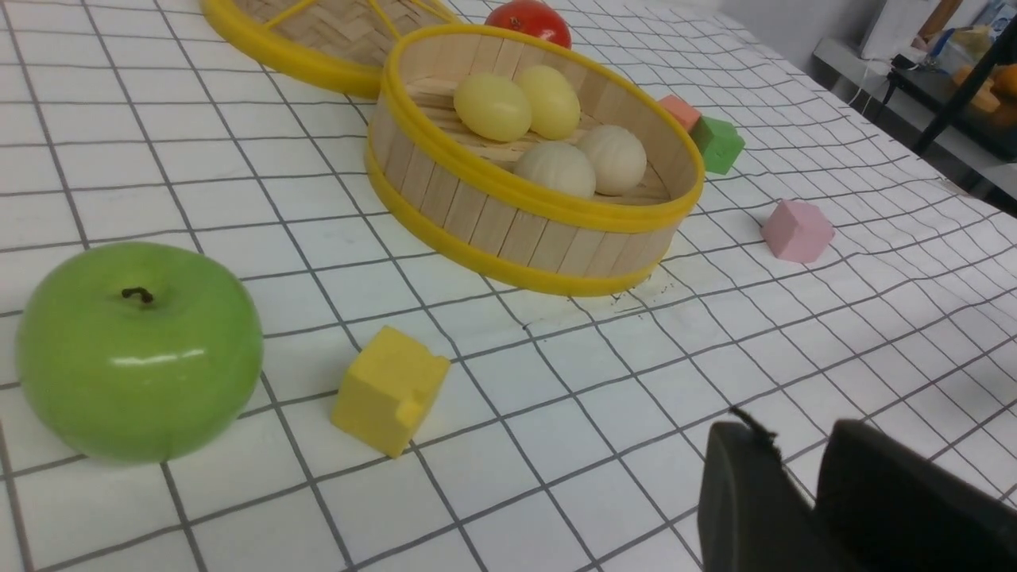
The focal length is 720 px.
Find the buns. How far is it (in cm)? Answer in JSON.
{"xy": [493, 107], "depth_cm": 45.7}
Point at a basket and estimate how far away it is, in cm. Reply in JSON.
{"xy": [508, 226], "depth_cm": 40.1}
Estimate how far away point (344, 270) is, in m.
0.384
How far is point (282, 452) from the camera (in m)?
0.294
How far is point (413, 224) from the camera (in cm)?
42.5
